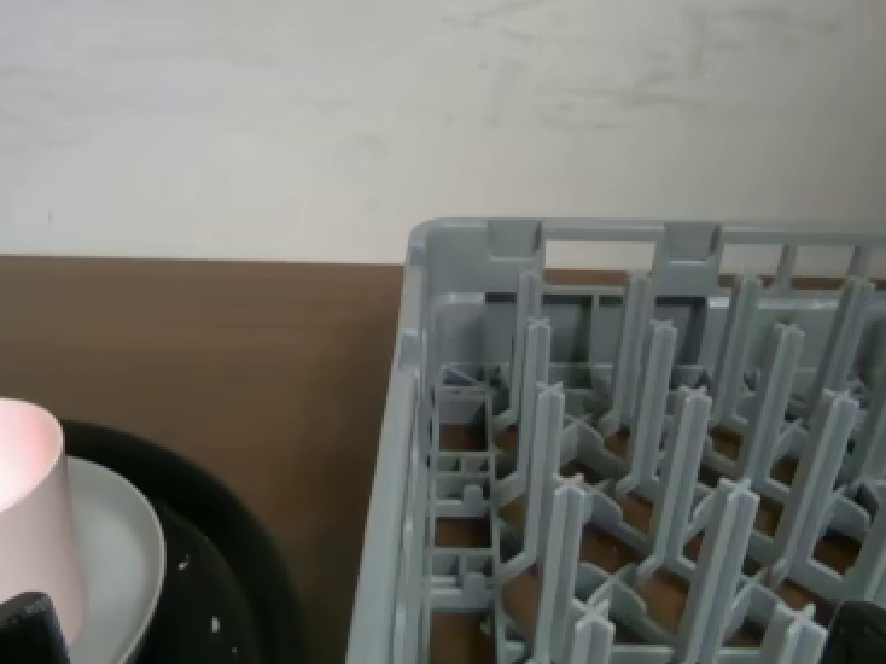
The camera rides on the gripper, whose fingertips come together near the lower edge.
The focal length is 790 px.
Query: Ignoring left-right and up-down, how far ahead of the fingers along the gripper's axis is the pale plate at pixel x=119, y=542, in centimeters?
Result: 19.8 centimeters
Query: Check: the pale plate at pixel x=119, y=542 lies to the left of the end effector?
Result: yes
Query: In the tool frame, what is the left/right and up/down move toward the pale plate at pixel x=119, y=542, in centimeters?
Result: 13.6 centimeters to the left / 14.3 centimeters down
